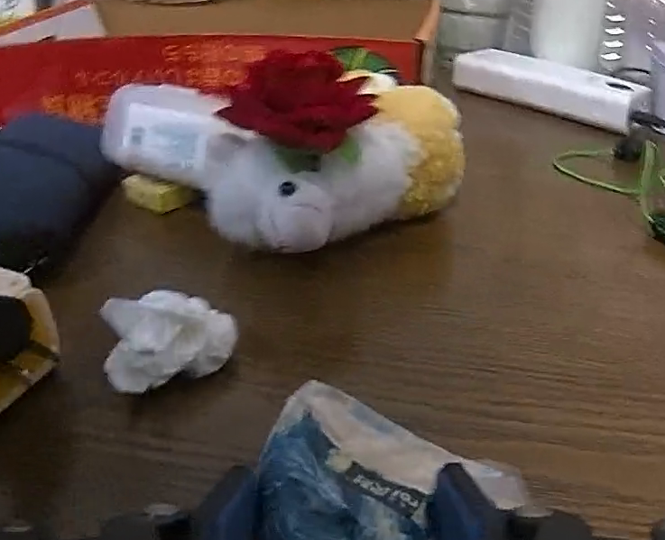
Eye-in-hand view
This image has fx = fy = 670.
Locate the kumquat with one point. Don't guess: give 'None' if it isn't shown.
None
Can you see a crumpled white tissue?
yes
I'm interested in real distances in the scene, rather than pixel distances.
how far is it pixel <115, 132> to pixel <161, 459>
193 millimetres
